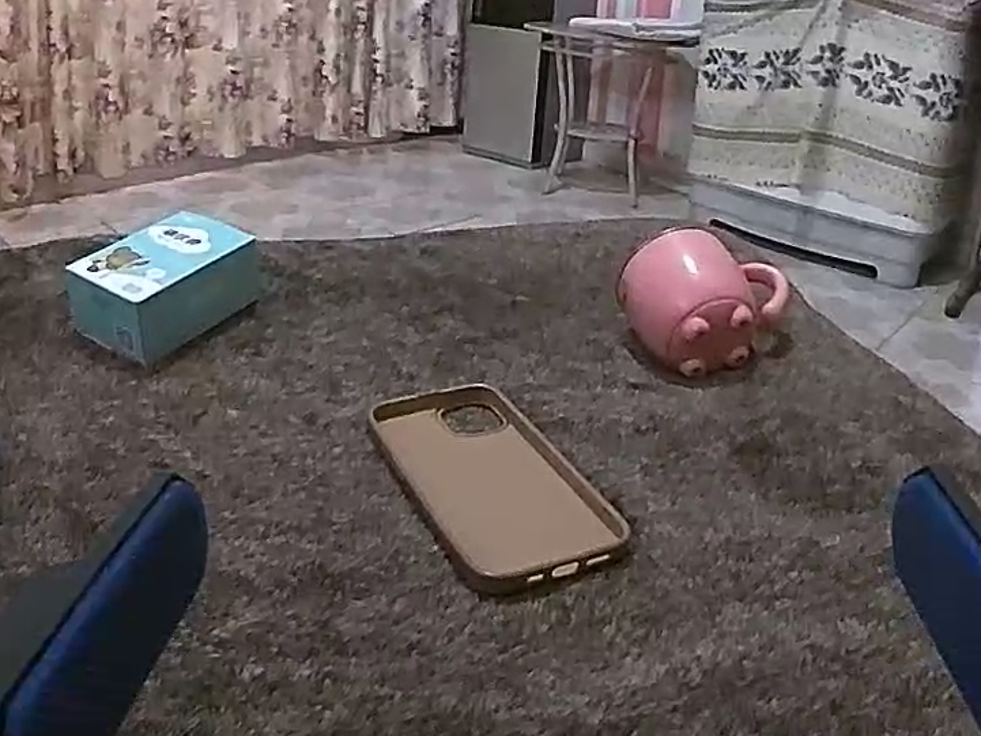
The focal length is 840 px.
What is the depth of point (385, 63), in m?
3.064
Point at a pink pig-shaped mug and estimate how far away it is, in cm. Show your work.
Pixel: (691, 308)
Edge pixels: (626, 265), (755, 336)
Size in the image = sqrt((755 - 626)**2 + (336 - 265)**2) = 147 px
Real size ~ 9.0 cm
Distance = focal length * real size / size in the image = 840 * 9.0 / 147 = 51.4 cm
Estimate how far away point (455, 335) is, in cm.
52.0
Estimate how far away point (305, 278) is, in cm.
56.4
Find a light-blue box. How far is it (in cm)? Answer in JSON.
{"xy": [177, 278], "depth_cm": 45.6}
